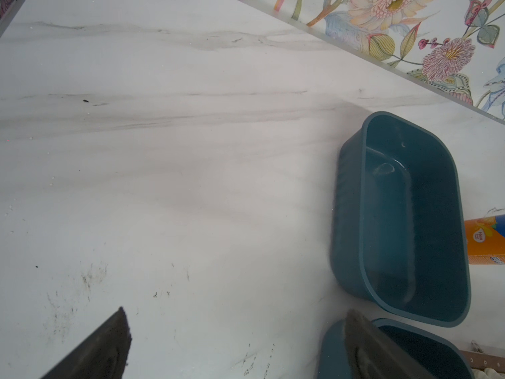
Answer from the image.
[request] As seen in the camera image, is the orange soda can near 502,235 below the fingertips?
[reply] no
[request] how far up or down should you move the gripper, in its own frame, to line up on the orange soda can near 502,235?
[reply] 9.7 cm down
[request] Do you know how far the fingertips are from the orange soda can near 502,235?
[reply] 42.5 cm
